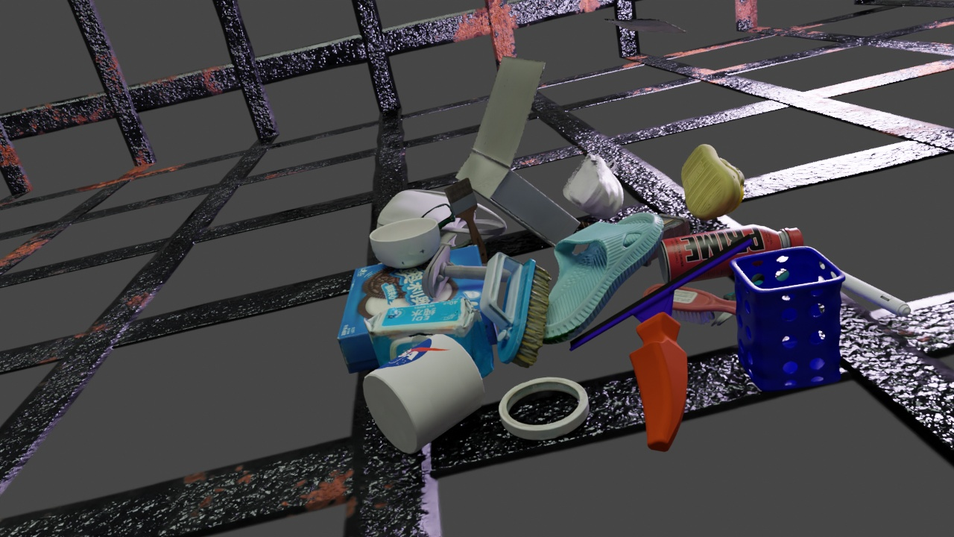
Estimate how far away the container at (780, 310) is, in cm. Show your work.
Opposite edges: (787, 247), (787, 390)
Actual span parallel to the image plane ≈ 14.1 cm
Span in the image = 390 - 247 = 143 px
Focal length ≈ 680 px
Distance = focal length × actual span / span in the image = 680 × 14.1 / 143 = 67.0 cm
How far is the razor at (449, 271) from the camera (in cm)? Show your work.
Opposite edges: (422, 279), (509, 258)
Actual span parallel to the image plane ≈ 11.8 cm
Span in the image = √((509 - 422)² + (279 - 258)²) = 89 px
Distance = focal length × actual span / span in the image = 680 × 11.8 / 89 = 90.2 cm
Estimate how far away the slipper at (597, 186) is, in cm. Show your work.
Opposite edges: (574, 171), (621, 207)
Actual span parallel to the image plane ≈ 11.0 cm
Span in the image = √((621 - 574)² + (207 - 171)²) = 59 px
Distance = focal length × actual span / span in the image = 680 × 11.0 / 59 = 126.8 cm
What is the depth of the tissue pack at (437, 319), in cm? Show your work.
Opposite edges: (370, 338), (493, 338)
Actual span parallel to the image plane ≈ 14.4 cm
Span in the image = 493 - 370 = 123 px
Distance = focal length × actual span / span in the image = 680 × 14.4 / 123 = 79.6 cm
